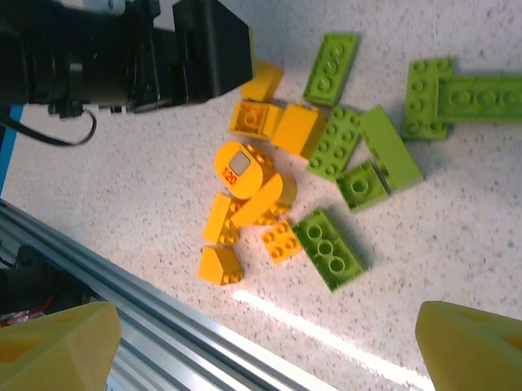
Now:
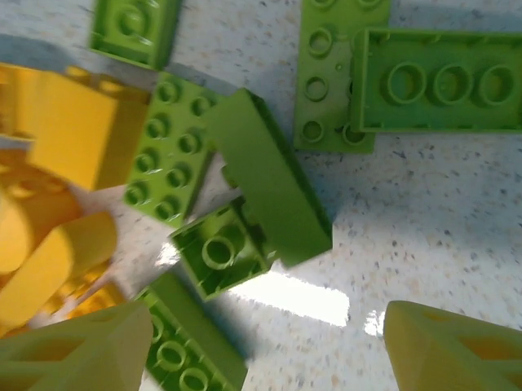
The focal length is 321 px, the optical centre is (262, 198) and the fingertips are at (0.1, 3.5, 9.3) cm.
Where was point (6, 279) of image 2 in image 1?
[244, 202]
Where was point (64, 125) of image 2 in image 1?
[291, 125]
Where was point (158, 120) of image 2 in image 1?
[332, 126]
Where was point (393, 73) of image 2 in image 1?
[452, 94]
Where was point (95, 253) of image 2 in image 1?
[289, 193]
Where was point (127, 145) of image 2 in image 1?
[315, 138]
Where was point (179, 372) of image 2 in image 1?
[328, 259]
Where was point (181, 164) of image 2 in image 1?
[341, 146]
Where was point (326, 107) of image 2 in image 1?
[420, 114]
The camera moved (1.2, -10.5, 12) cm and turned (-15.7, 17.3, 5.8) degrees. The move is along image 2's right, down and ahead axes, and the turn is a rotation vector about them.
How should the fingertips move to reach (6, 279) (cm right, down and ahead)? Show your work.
Same point in image 1: (244, 202)
Lens distortion: small
Without the rotation = (244, 202) rotated by (15.7, -17.3, -5.8) degrees = (135, 116)
Parallax in y = 116 − 279 = -163 px
Pixels from centre = 116 − 198 = -82 px
Depth = (focal length × move down − pixels from centre × move ahead) / parallax = (321 × (-10.5) − (-82) × 12) / (-163) = (-3370.5 − (-984)) / (-163) = -2386.5 / (-163) = 14.6 cm
Right of the camera ≈ -11.8 cm
Down from the camera ≈ 3.8 cm
Offset = (right, down, depth) − fingertips = (-11.8, 3.8, 14.6) − (0.1, 3.5, 9.3) = (-11.9, 0.3, 5.3) cm
Between the fingers? no
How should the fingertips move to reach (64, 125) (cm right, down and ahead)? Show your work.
Same point in image 1: (291, 125)
Lens distortion: small
Without the rotation = (291, 125) rotated by (15.7, -17.3, -5.8) degrees = (177, 22)
Parallax in x = 177 − 64 = 113 px
Pixels from centre = 177 − 262 = -85 px
Depth = (focal length × move right − pixels from centre × move ahead) / parallax = (321 × 1.2 − (-85) × 12) / 113 = (385.2 − (-1020)) / 113 = 1405.2 / 113 = 12.4 cm
Right of the camera = (x − centre x) × depth / focal length = (64 − 262) × 12.4 / 321 = -7.6 cm
Down from the camera = (y − centre y) × depth / focal length = (125 − 198) × 12.4 / 321 = -2.8 cm
Offset = (right, down, depth) − fingertips = (-7.6, -2.8, 12.4) − (0.1, 3.5, 9.3) = (-7.7, -6.3, 3.1) cm
Between the fingers? no
